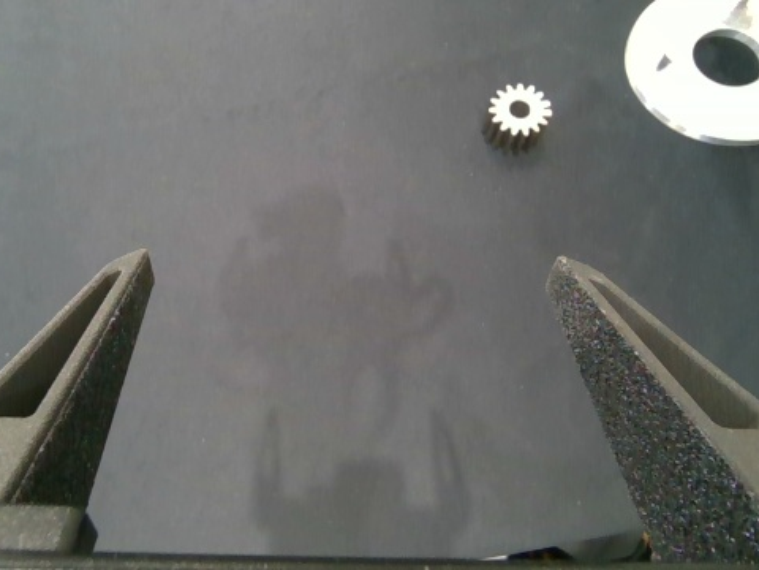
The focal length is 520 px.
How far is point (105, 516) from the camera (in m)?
0.340
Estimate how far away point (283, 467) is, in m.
0.339
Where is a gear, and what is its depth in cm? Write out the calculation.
Position in the image: (521, 108)
Endpoints: (510, 149), (526, 87)
Size in the image = sqrt((526 - 510)^2 + (149 - 87)^2) = 64 px
Actual size ≈ 4.4 cm
Depth = focal length * actual size / size in the image = 520 * 4.4 / 64 = 35.8 cm
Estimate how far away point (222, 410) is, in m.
0.352
